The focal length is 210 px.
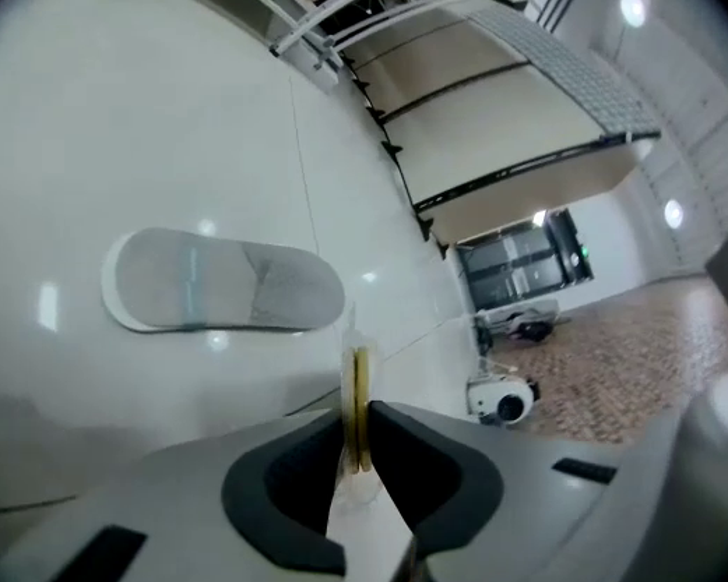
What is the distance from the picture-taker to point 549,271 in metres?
3.998

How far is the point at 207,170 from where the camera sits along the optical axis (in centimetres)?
19.8

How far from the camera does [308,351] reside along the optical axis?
25.3 centimetres

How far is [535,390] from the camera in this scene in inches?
41.52

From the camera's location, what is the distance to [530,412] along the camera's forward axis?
1089 mm

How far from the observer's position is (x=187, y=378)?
13.3 cm

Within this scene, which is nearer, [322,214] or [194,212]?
[194,212]

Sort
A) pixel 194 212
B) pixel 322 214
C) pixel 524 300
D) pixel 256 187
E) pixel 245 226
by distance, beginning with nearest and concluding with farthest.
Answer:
pixel 194 212
pixel 245 226
pixel 256 187
pixel 322 214
pixel 524 300

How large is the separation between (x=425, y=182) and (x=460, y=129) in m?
0.442

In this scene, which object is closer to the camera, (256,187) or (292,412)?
(292,412)

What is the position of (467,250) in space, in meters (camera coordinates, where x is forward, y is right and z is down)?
(5.019, 2.614, -1.042)

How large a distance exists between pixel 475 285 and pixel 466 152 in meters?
4.457

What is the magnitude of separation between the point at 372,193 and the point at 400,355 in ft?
1.766

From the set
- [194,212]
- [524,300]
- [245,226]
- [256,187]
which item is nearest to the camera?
[194,212]

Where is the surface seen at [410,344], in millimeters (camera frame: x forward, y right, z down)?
(568, 129, 147)

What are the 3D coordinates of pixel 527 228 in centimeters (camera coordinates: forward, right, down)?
(428.4, 392.8, -155.1)

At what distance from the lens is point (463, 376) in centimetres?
121.6

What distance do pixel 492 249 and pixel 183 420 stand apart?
5.768 meters

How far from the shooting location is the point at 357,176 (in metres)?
0.618

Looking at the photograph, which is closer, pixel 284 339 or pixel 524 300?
pixel 284 339

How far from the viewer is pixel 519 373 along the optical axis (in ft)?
5.825

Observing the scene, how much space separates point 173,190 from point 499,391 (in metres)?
1.514

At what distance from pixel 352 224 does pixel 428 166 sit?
1.006 metres
